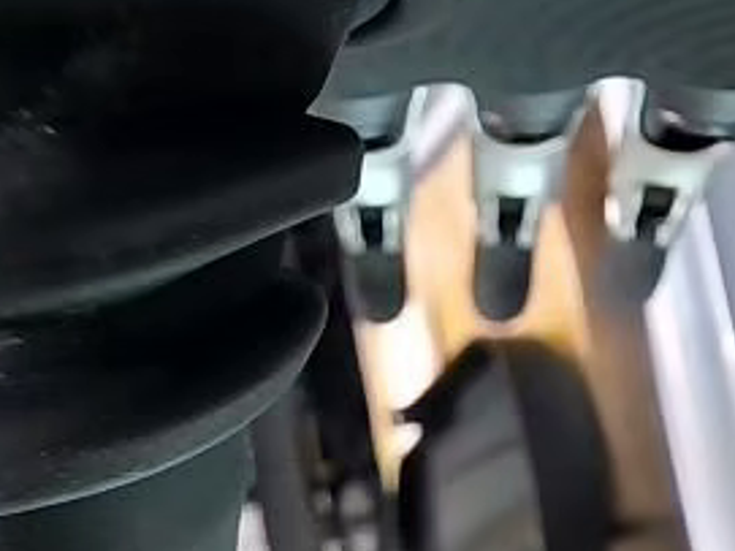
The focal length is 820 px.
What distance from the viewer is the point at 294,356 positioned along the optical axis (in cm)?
6.9

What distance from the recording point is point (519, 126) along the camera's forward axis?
0.148 meters

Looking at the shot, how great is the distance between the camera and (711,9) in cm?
9.4

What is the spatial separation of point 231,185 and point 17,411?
0.021m

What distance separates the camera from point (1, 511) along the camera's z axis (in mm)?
54

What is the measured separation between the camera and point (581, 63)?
0.103m

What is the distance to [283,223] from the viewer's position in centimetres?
6.4

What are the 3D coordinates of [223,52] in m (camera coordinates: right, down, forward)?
(-0.009, -0.014, 0.058)

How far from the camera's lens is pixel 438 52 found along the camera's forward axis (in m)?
0.099

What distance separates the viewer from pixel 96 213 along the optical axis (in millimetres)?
50

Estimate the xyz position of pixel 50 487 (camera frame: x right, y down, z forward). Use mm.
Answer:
(-21, 14, 53)

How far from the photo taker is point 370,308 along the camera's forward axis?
0.640 feet

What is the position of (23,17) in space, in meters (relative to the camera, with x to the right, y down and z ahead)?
(-0.019, -0.014, 0.048)

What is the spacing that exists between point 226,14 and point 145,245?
0.053 feet
